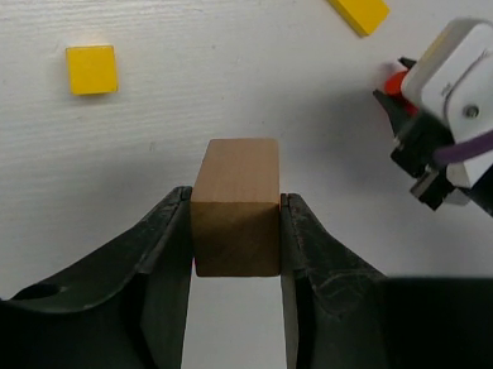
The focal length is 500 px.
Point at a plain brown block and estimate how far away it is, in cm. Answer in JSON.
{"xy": [235, 206], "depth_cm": 13.0}
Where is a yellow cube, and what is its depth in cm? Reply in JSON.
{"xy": [92, 70], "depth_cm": 26.3}
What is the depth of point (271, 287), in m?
0.034
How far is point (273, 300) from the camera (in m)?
0.033
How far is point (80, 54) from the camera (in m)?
0.259
